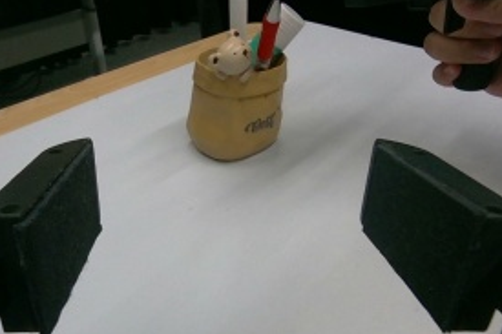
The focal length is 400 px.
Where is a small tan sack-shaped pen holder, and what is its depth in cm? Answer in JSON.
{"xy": [234, 114], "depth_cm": 31.5}
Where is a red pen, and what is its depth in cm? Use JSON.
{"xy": [271, 24], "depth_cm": 26.2}
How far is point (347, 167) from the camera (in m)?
0.334
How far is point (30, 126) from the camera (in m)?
0.403
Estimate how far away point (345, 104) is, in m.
0.421
